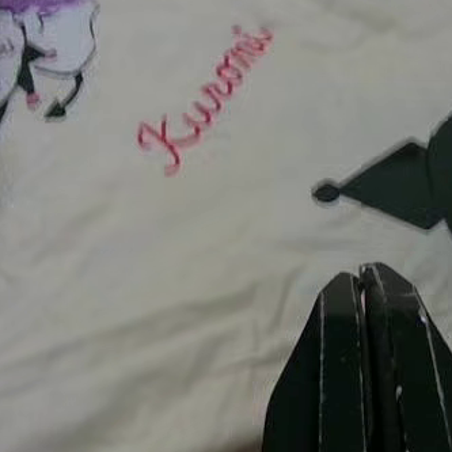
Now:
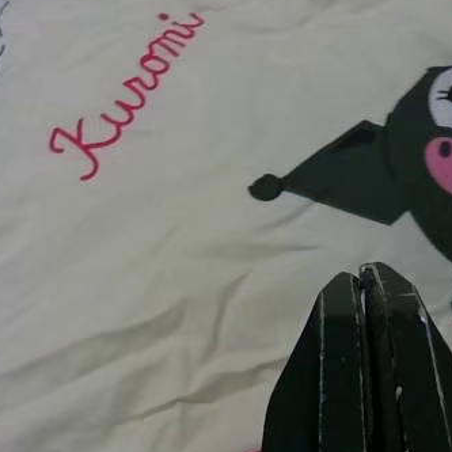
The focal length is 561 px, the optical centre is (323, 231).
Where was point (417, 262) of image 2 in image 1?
[448, 264]
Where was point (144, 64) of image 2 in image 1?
[220, 72]
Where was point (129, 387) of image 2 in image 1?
[207, 349]
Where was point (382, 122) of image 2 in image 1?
[425, 142]
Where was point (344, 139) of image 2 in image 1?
[392, 153]
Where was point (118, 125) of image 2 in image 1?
[197, 125]
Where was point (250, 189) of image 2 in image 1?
[312, 192]
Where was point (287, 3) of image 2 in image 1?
[346, 25]
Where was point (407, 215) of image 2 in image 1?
[442, 223]
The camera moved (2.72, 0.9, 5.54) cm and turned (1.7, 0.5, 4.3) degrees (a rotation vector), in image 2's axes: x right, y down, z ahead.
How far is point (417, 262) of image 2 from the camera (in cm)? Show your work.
Match in image 1: (448, 264)
Lens distortion: small
Without the rotation = (448, 264) rotated by (-1.7, -0.5, -4.3) degrees = (446, 271)
Parallax in x = 446 − 417 = 29 px
Pixels from centre = 446 − 323 = 123 px
Depth = (focal length × move right − pixels from centre × move ahead) / parallax = (561 × 2.72 − 123 × 5.54) / 29 = (1525.92 − 681.42) / 29 = 844.5 / 29 = 29.1 cm
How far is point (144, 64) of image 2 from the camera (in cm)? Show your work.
Match in image 1: (220, 72)
Lens distortion: small
Without the rotation = (220, 72) rotated by (-1.7, -0.5, -4.3) degrees = (205, 98)
Parallax in x = 205 − 144 = 61 px
Pixels from centre = 205 − 323 = -118 px
Depth = (focal length × move right − pixels from centre × move ahead) / parallax = (561 × 2.72 − (-118) × 5.54) / 61 = (1525.92 − (-653.72)) / 61 = 2179.64 / 61 = 35.7 cm
